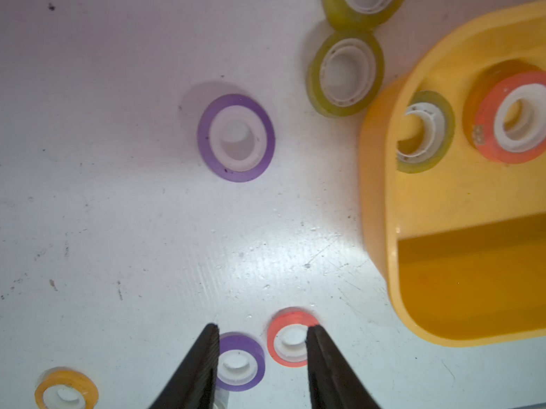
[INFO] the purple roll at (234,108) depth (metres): 0.165
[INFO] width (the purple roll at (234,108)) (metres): 0.058
